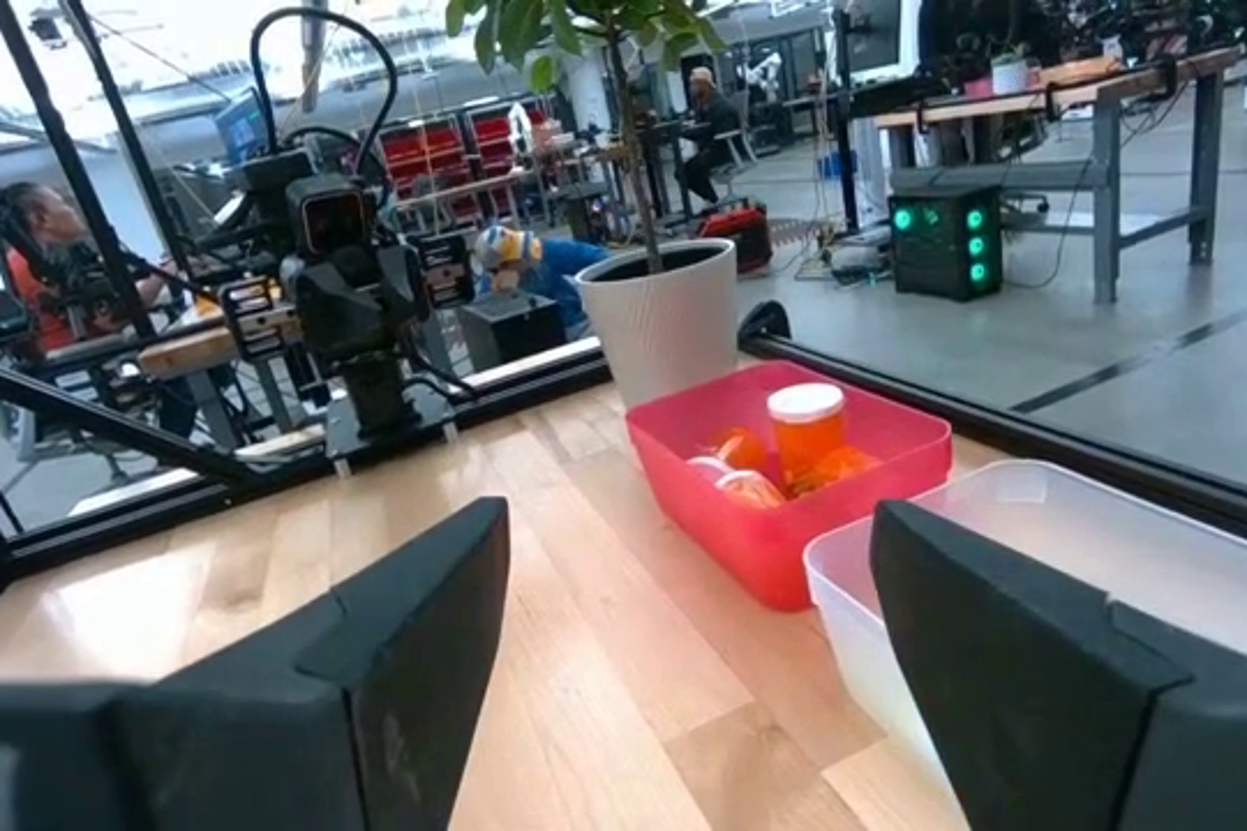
Compared to 0.7 in, is the orange translucent medicine bottle at (807, 405) wider?
Yes.
Depth-wise, the white pot at (661, 315) or the orange translucent medicine bottle at (807, 405): which comes first?
The orange translucent medicine bottle.
dist the orange translucent medicine bottle at (807, 405) to the white pot at (661, 315), in inches? A rough figure will do.
6 in.
